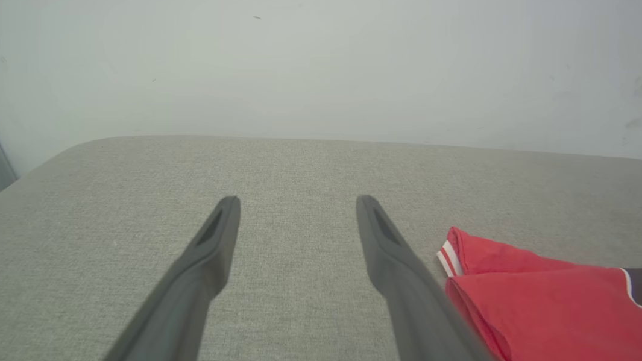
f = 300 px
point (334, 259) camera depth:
24.8 cm
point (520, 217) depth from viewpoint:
31.5 cm
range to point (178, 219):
27.5 cm
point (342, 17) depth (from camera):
53.3 cm
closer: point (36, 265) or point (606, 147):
point (36, 265)
